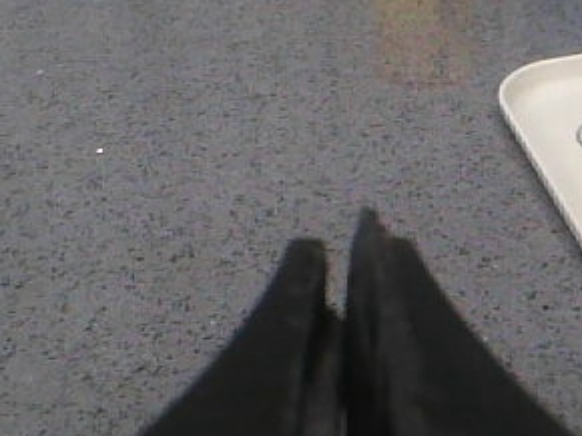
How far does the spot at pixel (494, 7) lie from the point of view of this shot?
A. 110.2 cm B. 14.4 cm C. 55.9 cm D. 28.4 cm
C.
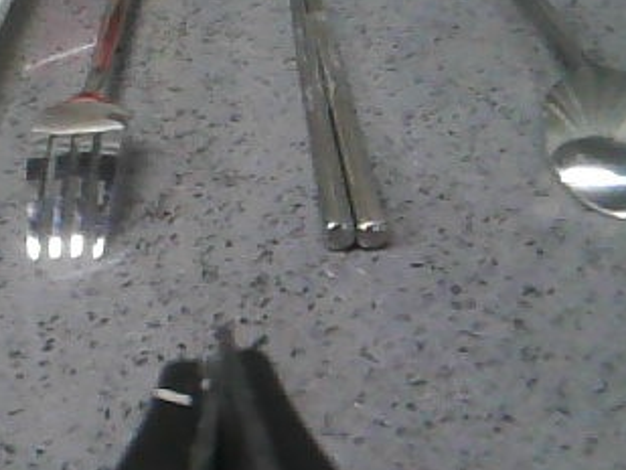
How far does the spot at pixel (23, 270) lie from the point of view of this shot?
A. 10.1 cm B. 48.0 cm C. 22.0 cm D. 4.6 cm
C.
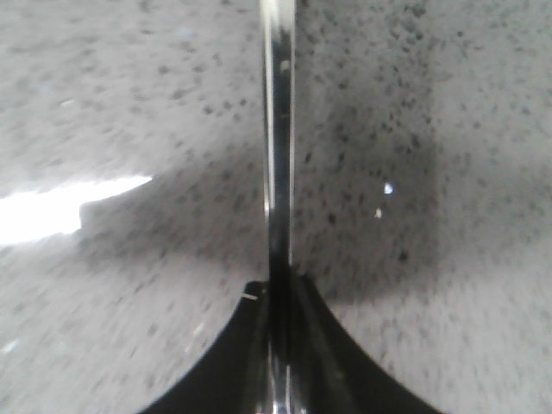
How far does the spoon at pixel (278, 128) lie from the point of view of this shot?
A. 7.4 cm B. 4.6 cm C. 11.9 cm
C.
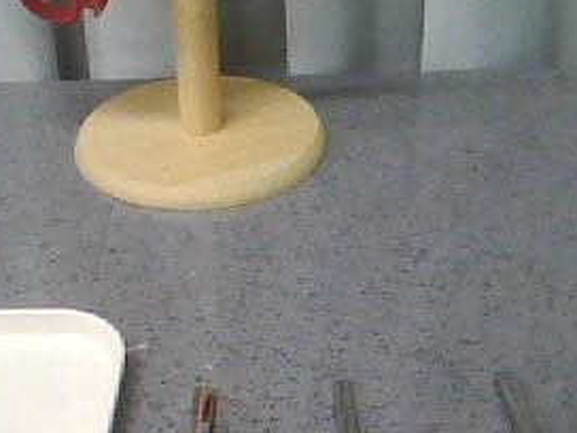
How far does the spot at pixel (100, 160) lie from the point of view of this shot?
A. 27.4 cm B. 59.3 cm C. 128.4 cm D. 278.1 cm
B.
